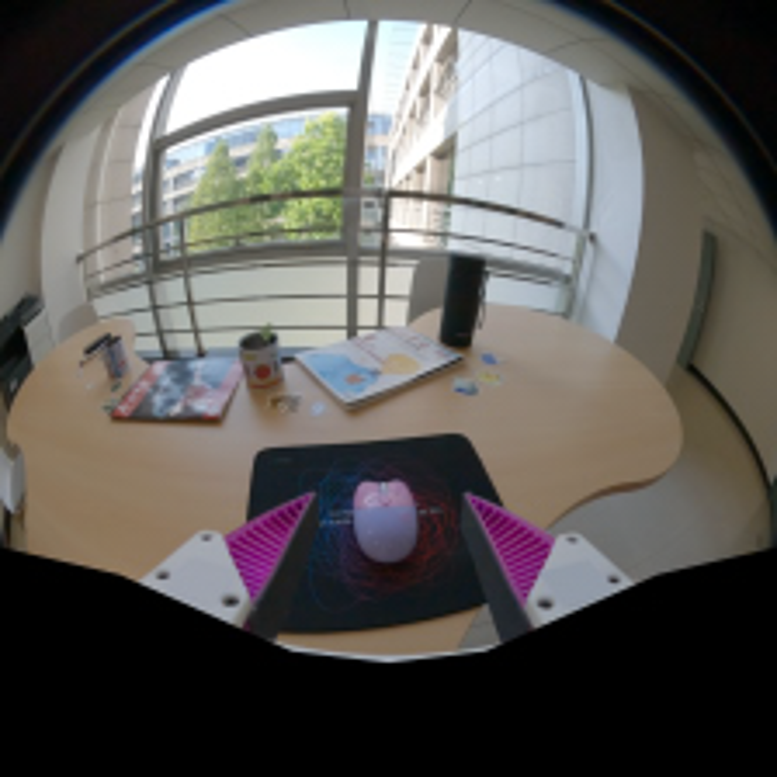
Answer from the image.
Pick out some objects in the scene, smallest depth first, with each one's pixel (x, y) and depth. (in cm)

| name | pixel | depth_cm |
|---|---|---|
| black mouse pad | [338, 587] | 24.1 |
| pink computer mouse | [386, 528] | 26.1 |
| small potted plant | [258, 352] | 45.7 |
| red grey magazine | [171, 390] | 47.1 |
| small puzzle piece | [470, 386] | 55.1 |
| white blue book | [362, 369] | 55.8 |
| black cylindrical speaker | [466, 275] | 59.3 |

